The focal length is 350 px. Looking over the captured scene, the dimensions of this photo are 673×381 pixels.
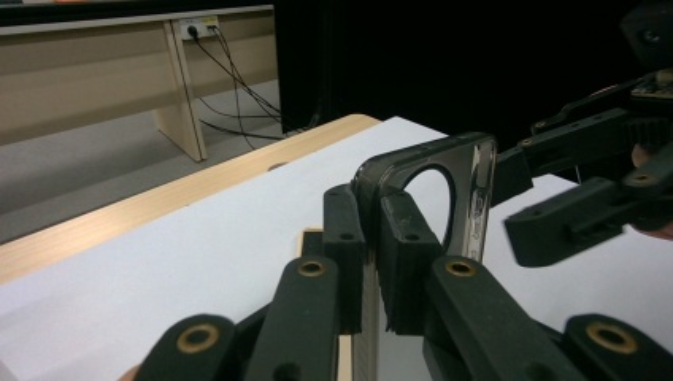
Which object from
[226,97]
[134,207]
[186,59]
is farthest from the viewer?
[226,97]

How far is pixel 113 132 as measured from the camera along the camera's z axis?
2092 millimetres

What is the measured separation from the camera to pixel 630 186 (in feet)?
0.407

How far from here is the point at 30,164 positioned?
5.865ft

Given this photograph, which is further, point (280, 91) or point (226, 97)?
point (226, 97)

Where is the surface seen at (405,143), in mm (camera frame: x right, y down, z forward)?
(111, -76, 553)

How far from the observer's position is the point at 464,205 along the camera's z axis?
143mm

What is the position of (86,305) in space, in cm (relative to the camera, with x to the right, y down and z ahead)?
(-21.5, 9.9, 29.4)

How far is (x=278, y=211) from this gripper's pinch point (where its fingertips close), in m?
0.304

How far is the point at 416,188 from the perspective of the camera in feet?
1.479

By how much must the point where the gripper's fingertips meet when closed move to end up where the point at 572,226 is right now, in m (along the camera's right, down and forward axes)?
(0.080, 0.006, 0.016)

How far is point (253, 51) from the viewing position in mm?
1690

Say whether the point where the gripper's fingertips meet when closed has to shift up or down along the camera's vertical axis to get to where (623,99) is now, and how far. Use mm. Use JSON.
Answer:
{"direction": "up", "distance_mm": 57}

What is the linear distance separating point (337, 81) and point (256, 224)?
1.178 m

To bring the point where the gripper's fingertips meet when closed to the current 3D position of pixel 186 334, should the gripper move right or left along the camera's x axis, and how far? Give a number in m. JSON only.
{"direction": "left", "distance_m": 0.034}

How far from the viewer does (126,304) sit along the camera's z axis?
29.6cm

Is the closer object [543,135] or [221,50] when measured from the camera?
[543,135]

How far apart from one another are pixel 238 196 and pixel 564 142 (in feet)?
1.146

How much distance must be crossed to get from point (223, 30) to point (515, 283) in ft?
5.288

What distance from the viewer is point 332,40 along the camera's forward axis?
135.2 cm

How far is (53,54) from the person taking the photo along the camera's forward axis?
122.7 cm

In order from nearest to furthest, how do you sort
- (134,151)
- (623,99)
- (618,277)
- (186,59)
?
(623,99) < (618,277) < (186,59) < (134,151)

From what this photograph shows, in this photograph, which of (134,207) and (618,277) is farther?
(134,207)

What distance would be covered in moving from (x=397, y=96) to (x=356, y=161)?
2.930 ft

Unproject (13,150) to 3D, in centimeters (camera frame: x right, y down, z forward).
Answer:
(-179.7, -22.8, 190.4)

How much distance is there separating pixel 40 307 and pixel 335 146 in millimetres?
392

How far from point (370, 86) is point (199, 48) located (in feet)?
2.571
